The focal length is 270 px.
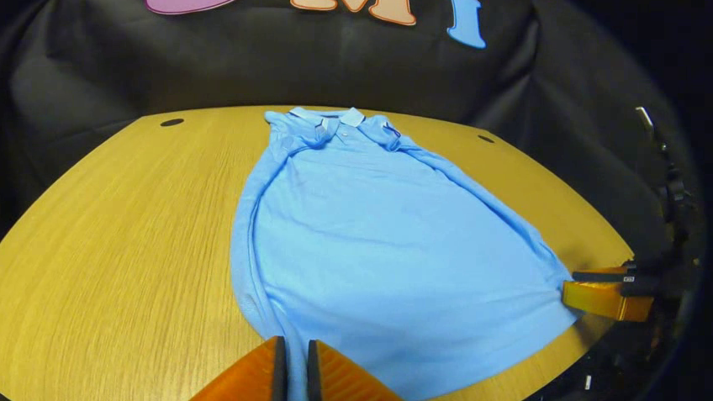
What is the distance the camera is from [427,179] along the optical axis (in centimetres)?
36.2

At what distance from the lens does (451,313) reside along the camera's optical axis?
6.93 inches

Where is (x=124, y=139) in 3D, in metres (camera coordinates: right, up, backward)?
(-0.442, 0.163, -0.372)

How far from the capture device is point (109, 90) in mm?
416

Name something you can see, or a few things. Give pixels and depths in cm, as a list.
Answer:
- light-blue knit polo shirt (385, 268): 20.5 cm
- yellow wooden counter (116, 268): 14.1 cm

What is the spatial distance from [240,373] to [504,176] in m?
0.524

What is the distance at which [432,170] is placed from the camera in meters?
0.395

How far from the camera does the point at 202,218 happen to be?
0.704 feet

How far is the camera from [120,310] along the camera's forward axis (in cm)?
11.4

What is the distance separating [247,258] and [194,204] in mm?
105

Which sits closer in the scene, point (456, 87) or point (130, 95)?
point (130, 95)

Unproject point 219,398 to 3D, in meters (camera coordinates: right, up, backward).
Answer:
(-0.045, -0.080, -0.061)

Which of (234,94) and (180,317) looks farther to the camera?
(234,94)

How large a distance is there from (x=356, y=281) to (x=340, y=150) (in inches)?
10.10

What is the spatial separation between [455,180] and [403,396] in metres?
0.324

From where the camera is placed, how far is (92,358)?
0.073 metres

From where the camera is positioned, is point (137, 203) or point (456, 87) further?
point (456, 87)

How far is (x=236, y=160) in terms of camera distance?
0.326 metres
